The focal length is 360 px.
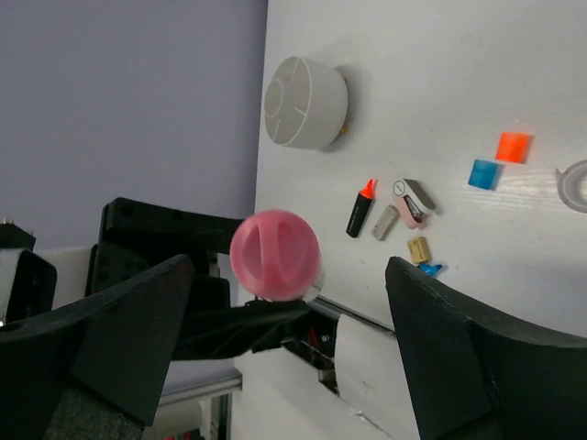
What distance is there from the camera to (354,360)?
58.1cm

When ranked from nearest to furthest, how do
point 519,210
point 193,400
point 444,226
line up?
point 519,210
point 444,226
point 193,400

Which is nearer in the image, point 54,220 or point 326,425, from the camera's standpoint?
point 326,425

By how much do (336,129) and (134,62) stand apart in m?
0.480

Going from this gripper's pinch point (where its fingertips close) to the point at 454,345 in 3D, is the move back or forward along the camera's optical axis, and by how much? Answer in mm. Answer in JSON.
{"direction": "back", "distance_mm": 67}

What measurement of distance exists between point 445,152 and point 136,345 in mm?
439

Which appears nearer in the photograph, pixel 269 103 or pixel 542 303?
pixel 542 303

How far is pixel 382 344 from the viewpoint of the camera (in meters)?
0.532

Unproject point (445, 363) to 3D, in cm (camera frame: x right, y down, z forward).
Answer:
(3.5, 3.6, 8.7)

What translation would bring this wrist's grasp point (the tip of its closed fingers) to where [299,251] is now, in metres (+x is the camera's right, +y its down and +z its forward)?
(0.005, -0.003, 0.019)

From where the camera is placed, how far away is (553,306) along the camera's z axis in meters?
0.351

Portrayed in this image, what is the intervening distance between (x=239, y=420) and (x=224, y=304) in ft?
2.694

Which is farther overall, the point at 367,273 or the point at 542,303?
the point at 367,273

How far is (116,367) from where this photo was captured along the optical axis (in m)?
0.090

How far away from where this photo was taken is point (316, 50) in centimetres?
69.2

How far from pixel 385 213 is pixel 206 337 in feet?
1.167

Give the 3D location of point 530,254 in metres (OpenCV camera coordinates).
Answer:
(0.238, 0.038, 0.370)

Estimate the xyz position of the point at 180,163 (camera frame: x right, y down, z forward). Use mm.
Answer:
(-279, -124, 826)

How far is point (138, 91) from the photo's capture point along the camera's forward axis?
768mm

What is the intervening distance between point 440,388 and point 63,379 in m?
0.085

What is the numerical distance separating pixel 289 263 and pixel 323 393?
0.577 metres

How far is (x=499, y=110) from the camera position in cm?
39.9

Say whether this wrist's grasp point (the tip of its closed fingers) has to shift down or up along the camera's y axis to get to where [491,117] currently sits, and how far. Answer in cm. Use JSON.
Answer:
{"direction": "up", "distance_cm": 13.3}

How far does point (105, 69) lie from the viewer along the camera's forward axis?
2.395 ft

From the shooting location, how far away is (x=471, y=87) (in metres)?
0.427

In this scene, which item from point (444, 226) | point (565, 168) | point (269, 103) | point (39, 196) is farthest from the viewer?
point (39, 196)

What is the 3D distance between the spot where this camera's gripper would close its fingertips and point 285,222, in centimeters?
2.3
